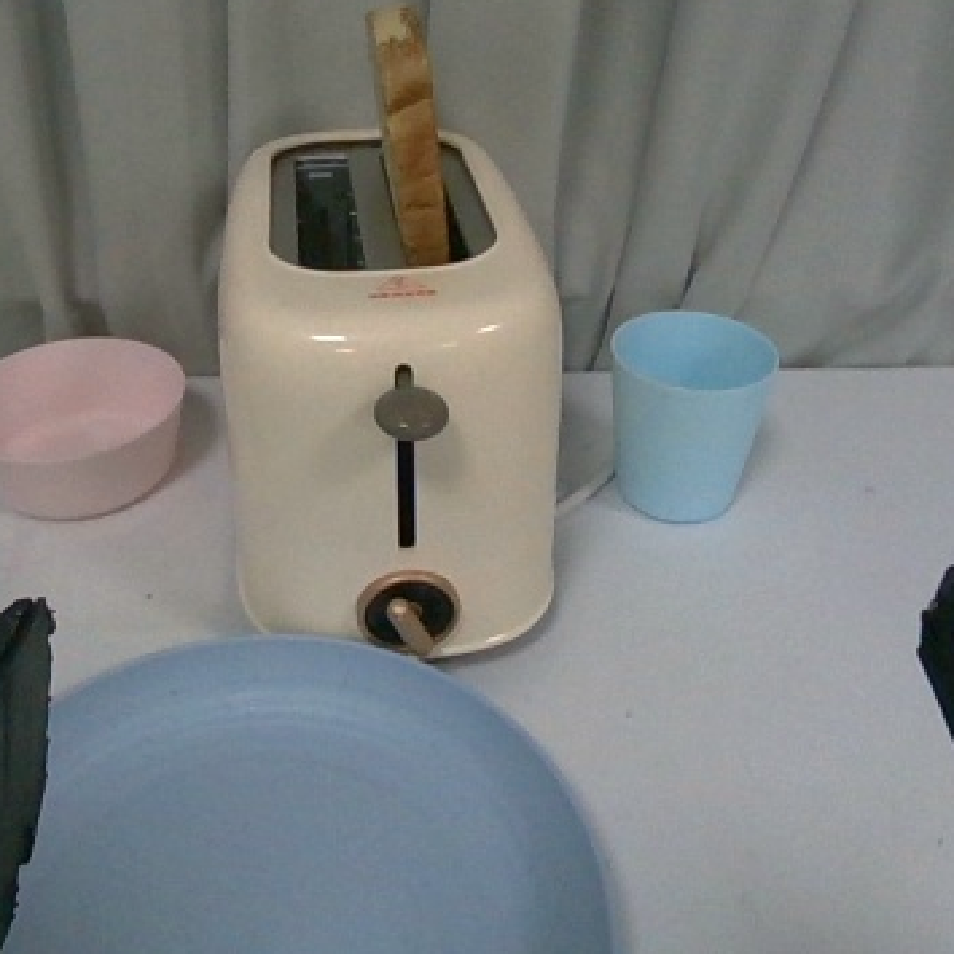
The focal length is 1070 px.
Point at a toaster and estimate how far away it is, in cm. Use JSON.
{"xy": [391, 385], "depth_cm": 36.8}
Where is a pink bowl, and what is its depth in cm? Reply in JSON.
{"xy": [68, 420], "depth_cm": 59.1}
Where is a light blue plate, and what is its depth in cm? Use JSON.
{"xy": [283, 815], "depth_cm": 37.4}
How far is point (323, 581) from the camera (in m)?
0.406
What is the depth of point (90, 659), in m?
0.450
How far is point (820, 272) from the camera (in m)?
0.589
